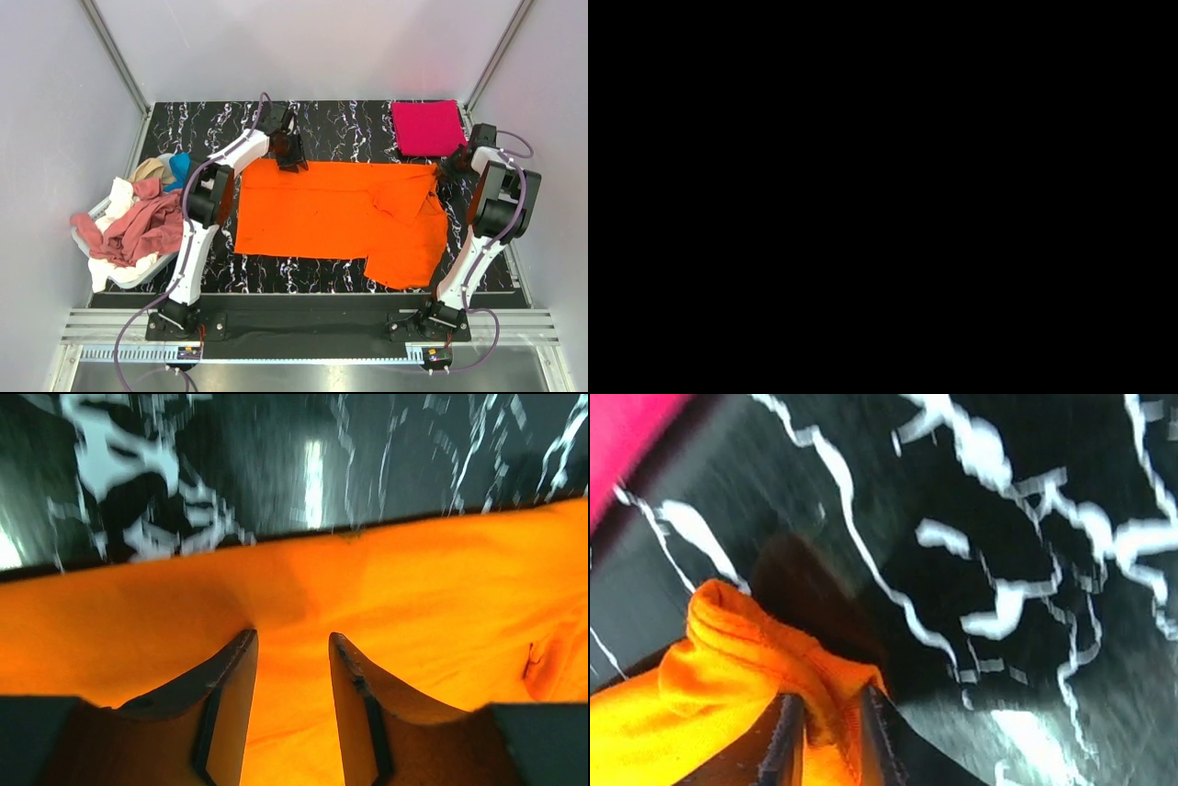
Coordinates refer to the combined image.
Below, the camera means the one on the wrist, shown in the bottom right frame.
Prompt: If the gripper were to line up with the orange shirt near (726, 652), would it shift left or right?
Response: left

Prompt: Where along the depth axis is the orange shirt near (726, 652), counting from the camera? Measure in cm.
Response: approximately 14.5 centimetres

